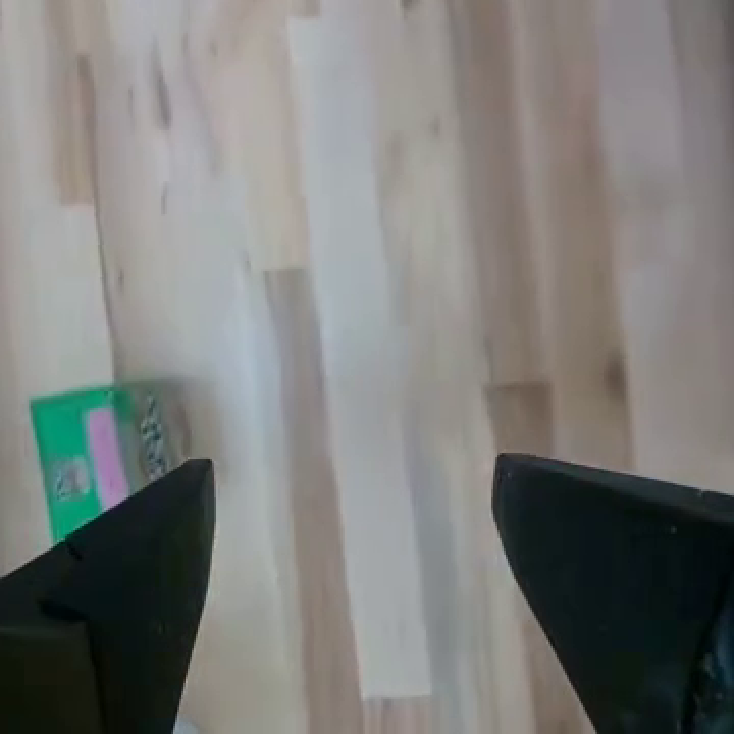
> What advance is still needed to bring the fingertips level with the green box at (98, 463)? Measure in inches.
6.5 in.
> Which way, and how far, should the hand shift sideways to be centered on the green box at (98, 463)? Measure in inches.
Left 3.8 in.
